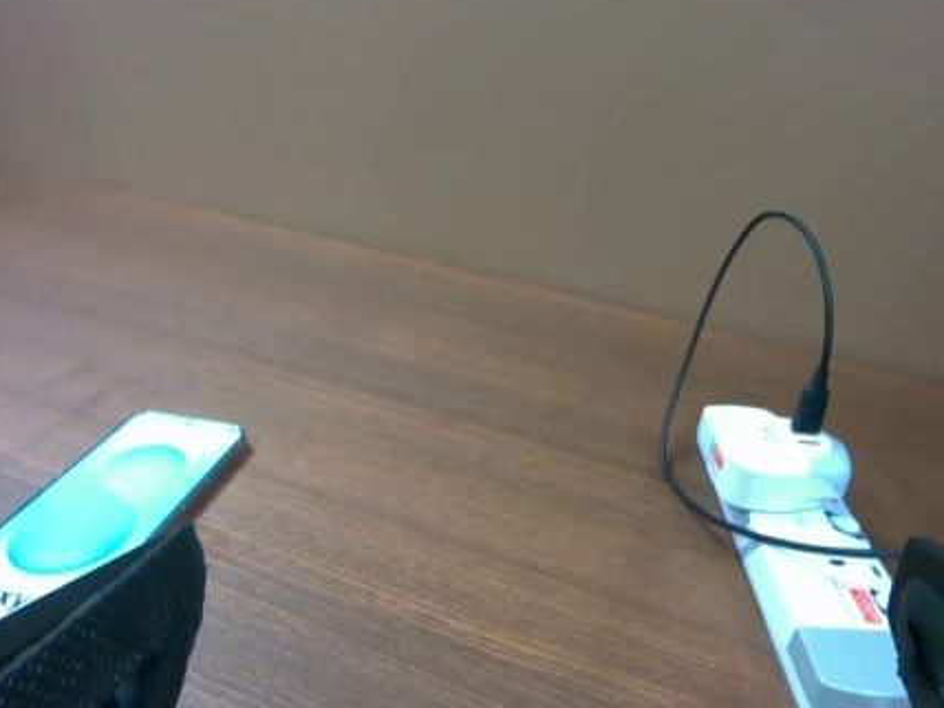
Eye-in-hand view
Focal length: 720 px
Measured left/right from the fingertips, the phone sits 21.0cm left.
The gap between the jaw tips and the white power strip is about 28.5cm.
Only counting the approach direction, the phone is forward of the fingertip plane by 20.9cm.
